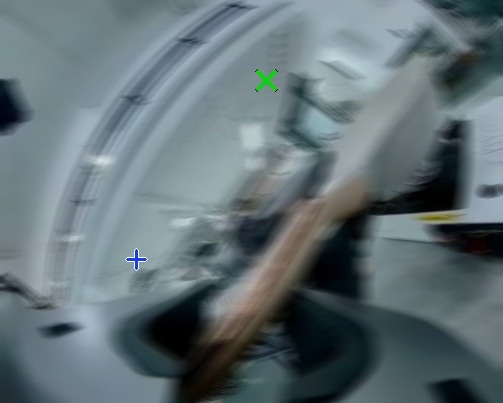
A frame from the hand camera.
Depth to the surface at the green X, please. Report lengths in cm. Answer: Roughly 290cm
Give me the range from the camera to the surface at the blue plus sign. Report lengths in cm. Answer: Roughly 283cm
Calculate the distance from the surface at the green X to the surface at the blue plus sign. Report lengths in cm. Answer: Roughly 473cm
